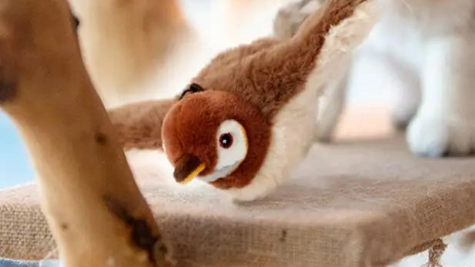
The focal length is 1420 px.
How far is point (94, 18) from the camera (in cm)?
84.6
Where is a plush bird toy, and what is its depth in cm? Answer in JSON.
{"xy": [253, 102], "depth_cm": 61.7}
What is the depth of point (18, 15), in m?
0.538
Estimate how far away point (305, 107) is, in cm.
63.2
